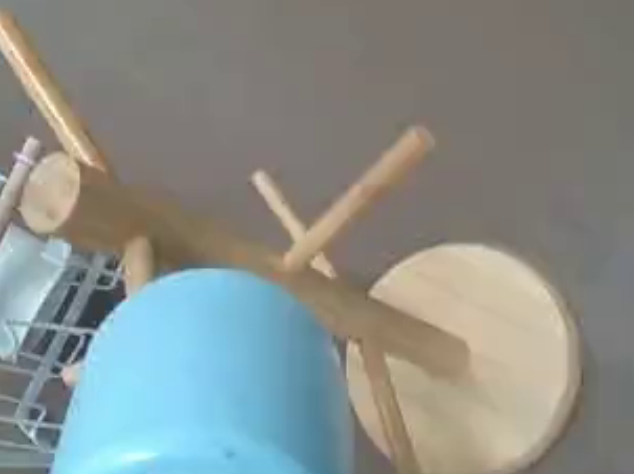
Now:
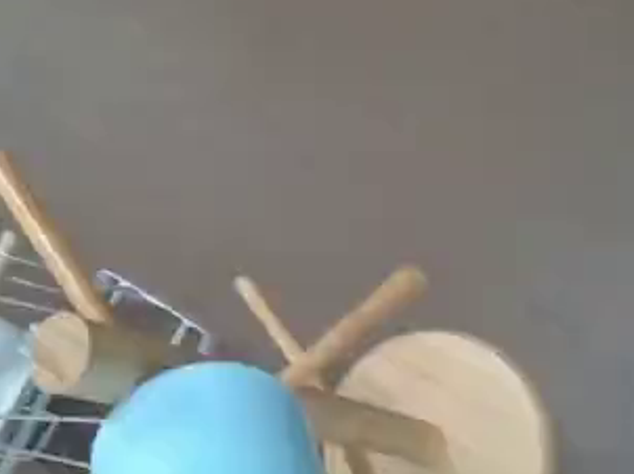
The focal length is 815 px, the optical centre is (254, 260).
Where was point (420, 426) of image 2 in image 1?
[445, 337]
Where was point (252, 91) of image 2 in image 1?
[282, 8]
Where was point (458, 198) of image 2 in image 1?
[489, 109]
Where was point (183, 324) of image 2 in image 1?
hidden
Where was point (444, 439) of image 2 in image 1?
[468, 352]
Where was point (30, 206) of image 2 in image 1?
[31, 64]
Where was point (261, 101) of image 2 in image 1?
[290, 18]
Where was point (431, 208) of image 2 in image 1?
[460, 120]
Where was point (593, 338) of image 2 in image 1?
[624, 248]
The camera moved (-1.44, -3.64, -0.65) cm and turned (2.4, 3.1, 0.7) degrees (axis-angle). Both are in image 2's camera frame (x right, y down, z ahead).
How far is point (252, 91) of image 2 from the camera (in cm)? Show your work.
Match in image 1: (282, 8)
Lens distortion: small
Corrected for the turn = (282, 8) rotated by (-2.4, -3.1, -0.7) degrees = (235, 45)
Disparity in y = 45 - 91 = -46 px
Pixels from centre = 45 - 260 = -215 px
Depth = (focal length × move down - pixels from centre × move ahead) / disparity = (815 × (-3.64) - (-215) × (-0.65)) / (-46) = (-2966.6 - 139.75) / (-46) = -3106.35 / (-46) = 67.5 cm
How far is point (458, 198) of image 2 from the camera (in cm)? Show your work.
Match in image 1: (489, 109)
Lens distortion: small
Corrected for the turn = (489, 109) rotated by (-2.4, -3.1, -0.7) degrees = (439, 143)
Disparity in y = 143 - 198 = -55 px
Pixels from centre = 143 - 260 = -117 px
Depth = (focal length × move down - pixels from centre × move ahead) / disparity = (815 × (-3.64) - (-117) × (-0.65)) / (-55) = (-2966.6 - 76.05) / (-55) = -3042.65 / (-55) = 55.3 cm
